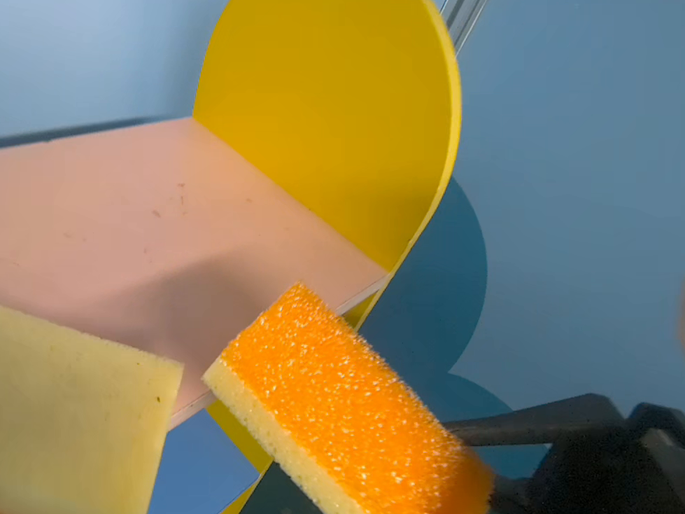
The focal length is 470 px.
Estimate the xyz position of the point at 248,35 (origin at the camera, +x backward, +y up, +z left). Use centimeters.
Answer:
(-33.4, 14.0, 6.7)

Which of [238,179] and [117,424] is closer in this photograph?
[117,424]

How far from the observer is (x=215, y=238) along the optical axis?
26.9 cm

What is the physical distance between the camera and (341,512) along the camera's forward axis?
6.52 inches

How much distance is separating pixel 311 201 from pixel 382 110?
7.1cm

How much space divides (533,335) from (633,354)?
0.103 m

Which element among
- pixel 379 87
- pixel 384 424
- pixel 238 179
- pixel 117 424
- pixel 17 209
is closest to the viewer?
pixel 117 424

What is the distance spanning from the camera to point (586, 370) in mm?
715

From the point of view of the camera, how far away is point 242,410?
0.172 m

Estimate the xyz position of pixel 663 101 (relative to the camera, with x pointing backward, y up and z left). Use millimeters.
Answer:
(-629, 144, -311)

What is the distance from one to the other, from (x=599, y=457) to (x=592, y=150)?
512 mm

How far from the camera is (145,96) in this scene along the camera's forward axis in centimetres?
40.3

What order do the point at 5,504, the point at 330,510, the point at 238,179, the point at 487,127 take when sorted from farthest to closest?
the point at 487,127
the point at 238,179
the point at 330,510
the point at 5,504

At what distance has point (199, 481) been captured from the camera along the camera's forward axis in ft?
1.371

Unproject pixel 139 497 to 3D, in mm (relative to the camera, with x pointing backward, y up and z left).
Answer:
(-126, -68, 60)

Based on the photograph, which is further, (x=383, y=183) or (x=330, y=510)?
(x=383, y=183)

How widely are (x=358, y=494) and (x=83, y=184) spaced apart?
0.213m

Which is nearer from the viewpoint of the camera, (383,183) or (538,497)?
(538,497)

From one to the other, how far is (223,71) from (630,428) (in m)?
0.302

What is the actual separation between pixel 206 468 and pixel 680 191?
56.7cm

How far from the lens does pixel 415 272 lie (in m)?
0.819

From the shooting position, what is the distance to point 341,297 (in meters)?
0.281

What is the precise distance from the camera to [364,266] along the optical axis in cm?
31.5
